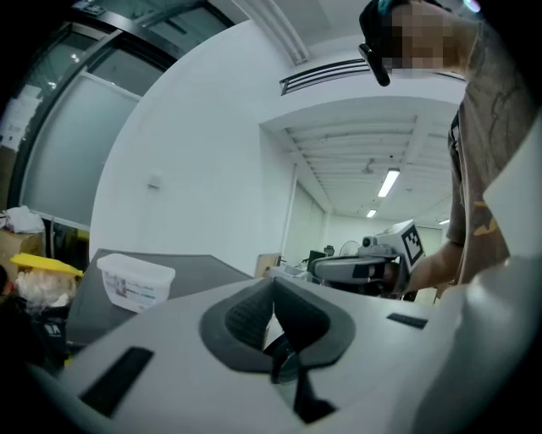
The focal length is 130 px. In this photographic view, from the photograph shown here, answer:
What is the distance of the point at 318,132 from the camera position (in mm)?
1667

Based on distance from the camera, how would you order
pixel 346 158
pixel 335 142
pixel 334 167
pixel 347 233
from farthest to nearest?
pixel 347 233, pixel 334 167, pixel 346 158, pixel 335 142

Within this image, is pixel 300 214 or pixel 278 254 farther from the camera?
pixel 300 214

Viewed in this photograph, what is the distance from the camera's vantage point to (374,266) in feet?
0.478

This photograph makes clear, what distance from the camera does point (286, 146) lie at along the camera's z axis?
1955 millimetres

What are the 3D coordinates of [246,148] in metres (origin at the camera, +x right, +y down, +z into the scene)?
(-0.292, -0.759, 1.338)

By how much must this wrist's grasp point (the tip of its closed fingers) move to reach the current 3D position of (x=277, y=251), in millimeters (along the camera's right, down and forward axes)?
(87, 558, 2019)

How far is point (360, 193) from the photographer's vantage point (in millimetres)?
3285

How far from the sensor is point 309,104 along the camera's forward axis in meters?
1.065

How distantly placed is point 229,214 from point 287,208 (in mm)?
1235

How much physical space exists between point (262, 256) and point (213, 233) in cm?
85.9

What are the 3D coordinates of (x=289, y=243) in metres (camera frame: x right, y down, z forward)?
(0.378, 0.613, 2.723)

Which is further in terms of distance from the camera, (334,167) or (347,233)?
(347,233)

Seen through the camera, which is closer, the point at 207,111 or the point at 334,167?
the point at 207,111

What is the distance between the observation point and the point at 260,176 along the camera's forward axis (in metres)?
1.593

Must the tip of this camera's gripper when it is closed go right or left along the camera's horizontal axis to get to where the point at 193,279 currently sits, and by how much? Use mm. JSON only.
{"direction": "left", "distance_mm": 280}

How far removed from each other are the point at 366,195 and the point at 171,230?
434.7 centimetres

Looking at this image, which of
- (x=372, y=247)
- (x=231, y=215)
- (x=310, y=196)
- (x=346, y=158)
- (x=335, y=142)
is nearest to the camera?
(x=372, y=247)

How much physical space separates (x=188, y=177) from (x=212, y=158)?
285mm

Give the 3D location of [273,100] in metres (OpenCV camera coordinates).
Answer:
(0.030, -1.599, 1.418)

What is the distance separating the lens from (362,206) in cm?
413.5

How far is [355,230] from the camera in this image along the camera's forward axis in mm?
4451

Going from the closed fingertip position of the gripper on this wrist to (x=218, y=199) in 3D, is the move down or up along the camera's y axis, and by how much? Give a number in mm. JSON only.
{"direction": "up", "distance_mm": 205}

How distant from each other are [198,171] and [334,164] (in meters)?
2.466

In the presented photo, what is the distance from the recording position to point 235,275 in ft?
1.717

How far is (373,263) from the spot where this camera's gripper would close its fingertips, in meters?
0.140

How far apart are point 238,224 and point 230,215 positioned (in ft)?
0.477
